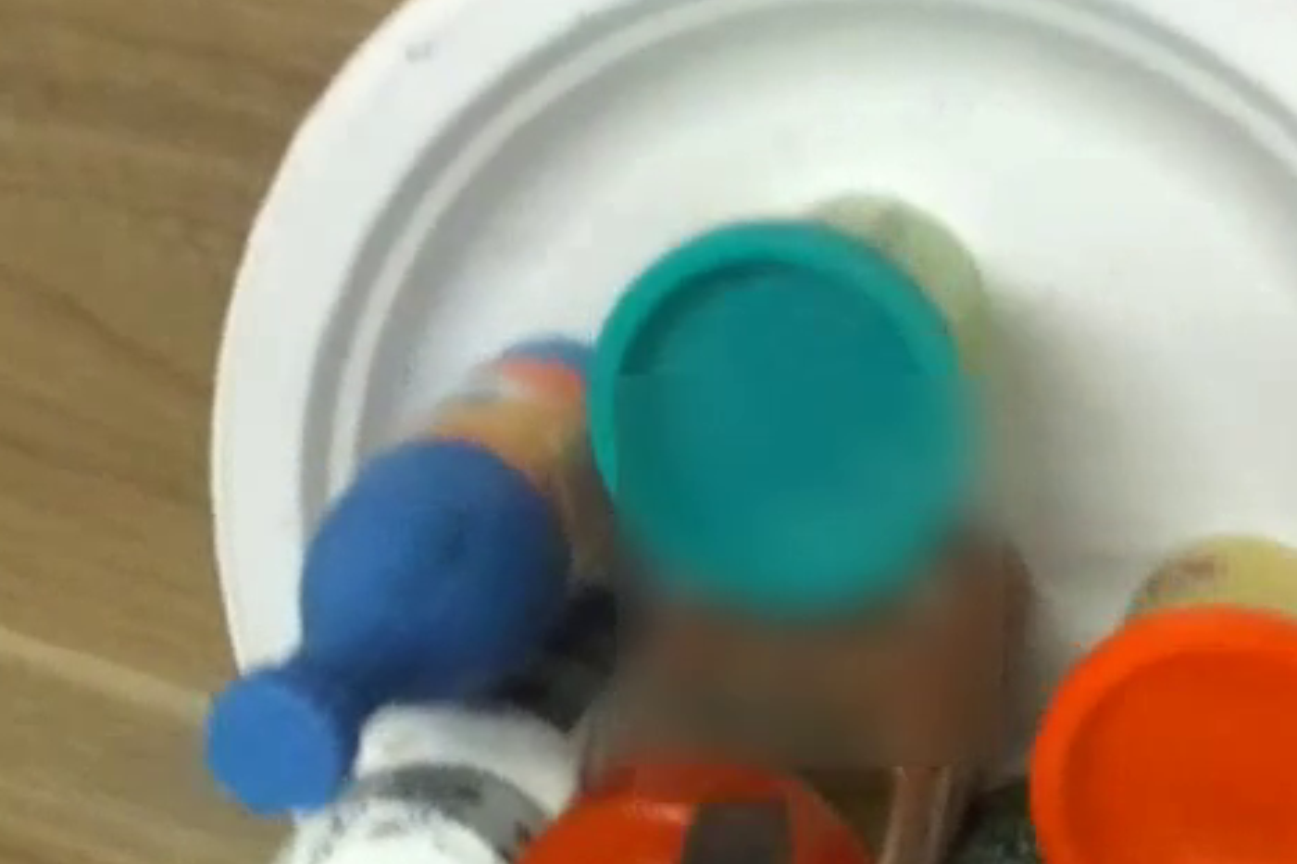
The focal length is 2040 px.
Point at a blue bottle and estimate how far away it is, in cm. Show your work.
Location: (459, 534)
Edge pixels: (328, 509), (529, 662)
Apparent size = √((529 - 328)² + (662 - 509)²) = 253 px
Actual size ≈ 3.3 cm
Distance = focal length · actual size / apparent size = 2040 · 3.3 / 253 = 26.6 cm
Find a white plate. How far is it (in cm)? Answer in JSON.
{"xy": [879, 6], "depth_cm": 28.8}
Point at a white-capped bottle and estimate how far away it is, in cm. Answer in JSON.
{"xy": [398, 862], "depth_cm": 26.4}
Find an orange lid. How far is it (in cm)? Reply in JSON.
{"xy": [1226, 779], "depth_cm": 26.8}
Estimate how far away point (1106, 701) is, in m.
0.268
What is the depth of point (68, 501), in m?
0.356
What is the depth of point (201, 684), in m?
0.365
